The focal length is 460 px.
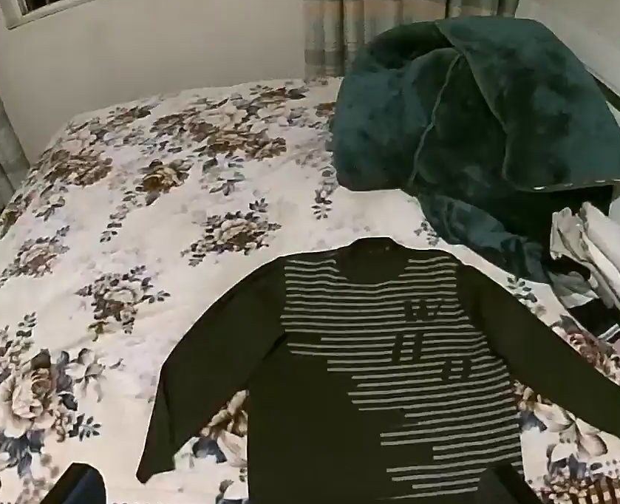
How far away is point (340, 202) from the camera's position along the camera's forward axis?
1.16 meters

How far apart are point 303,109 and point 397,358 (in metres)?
0.99

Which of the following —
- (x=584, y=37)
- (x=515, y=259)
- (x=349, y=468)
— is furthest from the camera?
(x=584, y=37)

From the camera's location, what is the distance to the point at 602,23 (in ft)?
3.52

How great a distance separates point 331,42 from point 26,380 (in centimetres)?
161.1

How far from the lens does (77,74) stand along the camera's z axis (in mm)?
1826

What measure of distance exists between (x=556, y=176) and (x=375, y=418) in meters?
0.75

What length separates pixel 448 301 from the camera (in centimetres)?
91.0

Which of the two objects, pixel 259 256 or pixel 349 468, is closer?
pixel 349 468

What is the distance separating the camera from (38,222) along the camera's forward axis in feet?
3.90

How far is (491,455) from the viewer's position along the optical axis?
667mm

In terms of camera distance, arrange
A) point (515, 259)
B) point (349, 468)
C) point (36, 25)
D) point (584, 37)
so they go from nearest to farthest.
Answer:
point (349, 468) → point (515, 259) → point (584, 37) → point (36, 25)

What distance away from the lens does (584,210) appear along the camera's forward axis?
924 mm

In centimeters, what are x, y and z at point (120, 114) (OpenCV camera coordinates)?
(-73.1, -57.2, 163.9)

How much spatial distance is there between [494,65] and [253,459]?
1110 millimetres

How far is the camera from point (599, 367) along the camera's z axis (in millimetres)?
793

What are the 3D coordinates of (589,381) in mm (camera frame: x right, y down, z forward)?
(564, 232, 758)

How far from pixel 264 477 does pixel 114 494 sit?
258 mm

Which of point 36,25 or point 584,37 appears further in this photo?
point 36,25

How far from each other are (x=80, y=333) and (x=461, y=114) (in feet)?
3.50

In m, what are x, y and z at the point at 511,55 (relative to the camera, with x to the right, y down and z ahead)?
(0.545, -0.556, 1.075)

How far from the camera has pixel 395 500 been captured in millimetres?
623

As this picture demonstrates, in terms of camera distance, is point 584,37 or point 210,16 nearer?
point 584,37
